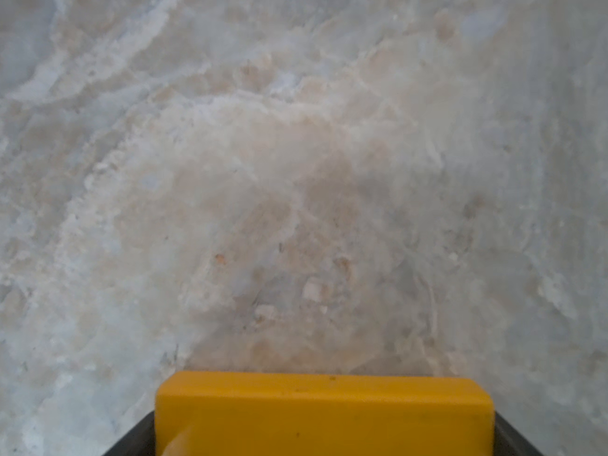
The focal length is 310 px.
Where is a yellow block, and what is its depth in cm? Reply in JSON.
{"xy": [305, 440], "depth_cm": 7.9}
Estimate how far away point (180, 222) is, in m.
0.105
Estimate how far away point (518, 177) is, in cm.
10.1
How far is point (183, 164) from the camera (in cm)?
10.5
